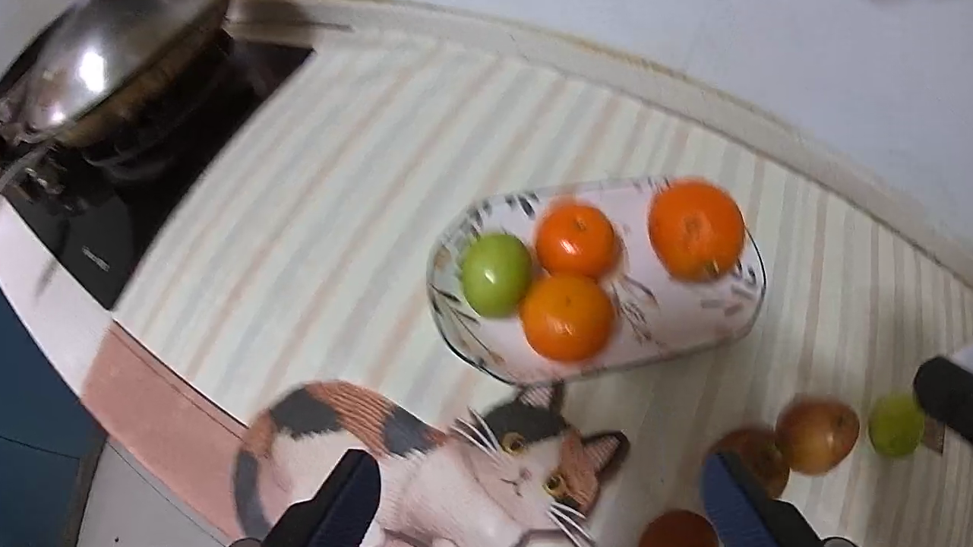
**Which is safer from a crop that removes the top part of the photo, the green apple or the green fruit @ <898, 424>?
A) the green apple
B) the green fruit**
B) the green fruit

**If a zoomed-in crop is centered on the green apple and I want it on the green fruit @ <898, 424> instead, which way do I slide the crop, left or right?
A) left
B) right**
B) right

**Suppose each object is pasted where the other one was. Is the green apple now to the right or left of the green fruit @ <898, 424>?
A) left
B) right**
B) right

